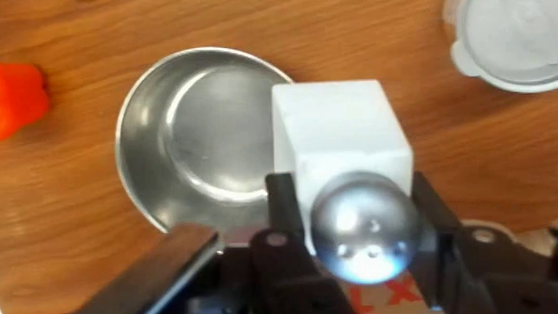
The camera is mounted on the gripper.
Operator: How much farther from the camera is point (81,187) than point (303,272) in cm? Number only.
Robot: 28.7
Operator: For this photo, is point (44,282) or the metal bowl at (216,135) closer to the camera?
Robot: metal bowl at (216,135)
Operator: Checking: how far is point (107,34) from my camera right now in cm? Number only.
Robot: 36.1
Operator: Give the depth of point (53,19) relative to the camera. Use cm. Number only.
Robot: 36.4
Operator: what is distance of point (123,283) to the camera
Use cm. Number only.
Robot: 10.8
Operator: If I'm looking through this camera, how far away is point (77,41) in cm? Number only.
Robot: 36.6
Operator: How far is the metal bowl at (216,135) to point (53,19) in cm? Number only.
Robot: 12.6
